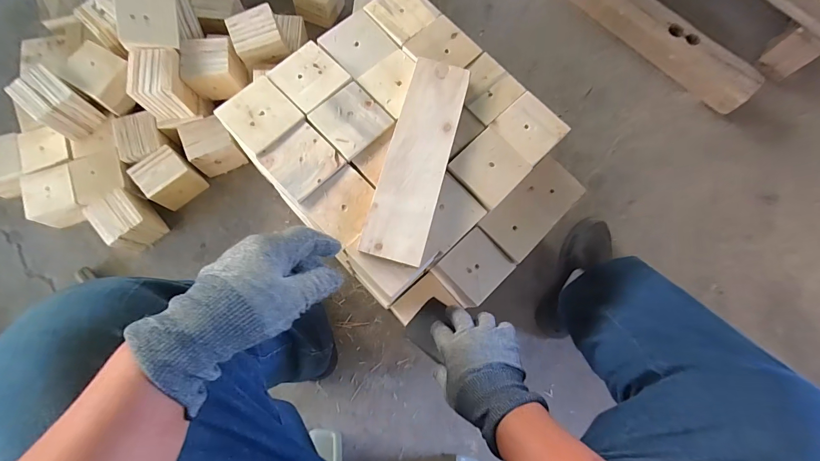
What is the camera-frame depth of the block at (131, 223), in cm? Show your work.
Edges: (105, 194), (146, 248)
Real size parallel to the image plane ≈ 13.5 cm
Apparent size = √((146 − 105)² + (248 − 194)²) = 68 px
Focal length ≈ 370 px
Depth = focal length × real size / apparent size = 370 × 13.5 / 68 = 73.5 cm
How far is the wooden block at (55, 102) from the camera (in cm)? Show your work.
Edges: (20, 73), (93, 132)
Real size parallel to the image plane ≈ 18.0 cm
Apparent size = √((93 − 20)² + (132 − 73)²) = 94 px
Depth = focal length × real size / apparent size = 370 × 18.0 / 94 = 70.9 cm
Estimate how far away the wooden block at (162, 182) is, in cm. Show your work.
Edges: (148, 155), (186, 203)
Real size parallel to the image plane ≈ 12.7 cm
Apparent size = √((186 − 148)² + (203 − 155)²) = 61 px
Depth = focal length × real size / apparent size = 370 × 12.7 / 61 = 77.0 cm
